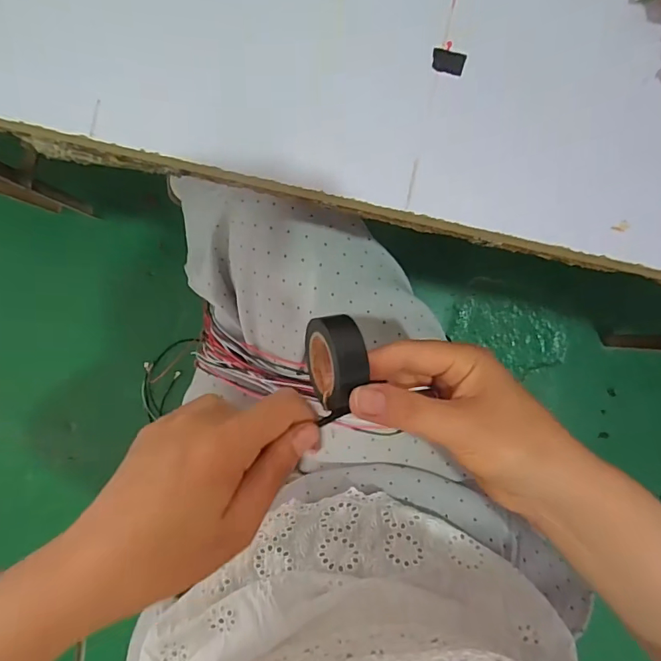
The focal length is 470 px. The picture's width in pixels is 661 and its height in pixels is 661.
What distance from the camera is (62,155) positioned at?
28.1cm

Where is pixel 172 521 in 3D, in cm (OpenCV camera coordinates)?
(-6.9, 8.4, 20.5)

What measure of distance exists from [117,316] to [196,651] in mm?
877

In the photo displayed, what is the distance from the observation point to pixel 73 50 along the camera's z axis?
92.6 cm

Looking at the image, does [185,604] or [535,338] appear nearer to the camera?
[185,604]

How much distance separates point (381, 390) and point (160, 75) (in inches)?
42.56

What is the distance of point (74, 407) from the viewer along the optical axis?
41.01 inches

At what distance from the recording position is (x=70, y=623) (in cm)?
20.1

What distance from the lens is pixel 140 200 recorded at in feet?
3.42

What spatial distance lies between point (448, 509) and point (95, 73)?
107.2 cm

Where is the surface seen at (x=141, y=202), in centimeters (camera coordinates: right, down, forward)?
(-42.3, -28.6, 104.5)

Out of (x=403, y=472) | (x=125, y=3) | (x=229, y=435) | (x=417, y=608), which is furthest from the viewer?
(x=125, y=3)

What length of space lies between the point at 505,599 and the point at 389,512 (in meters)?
0.10

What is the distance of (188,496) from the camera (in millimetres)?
211

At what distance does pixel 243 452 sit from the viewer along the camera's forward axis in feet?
0.75

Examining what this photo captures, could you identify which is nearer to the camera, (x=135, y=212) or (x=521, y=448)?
(x=521, y=448)

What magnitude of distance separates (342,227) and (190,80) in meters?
0.90

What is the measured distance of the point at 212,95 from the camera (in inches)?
43.26

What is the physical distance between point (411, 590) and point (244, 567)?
122 millimetres

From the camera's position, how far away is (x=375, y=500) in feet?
1.20

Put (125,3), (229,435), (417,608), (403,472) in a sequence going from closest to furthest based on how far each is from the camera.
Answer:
(229,435) → (417,608) → (403,472) → (125,3)

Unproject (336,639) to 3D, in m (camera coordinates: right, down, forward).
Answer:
(0.004, 0.193, 0.291)

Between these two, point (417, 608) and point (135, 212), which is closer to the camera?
point (417, 608)
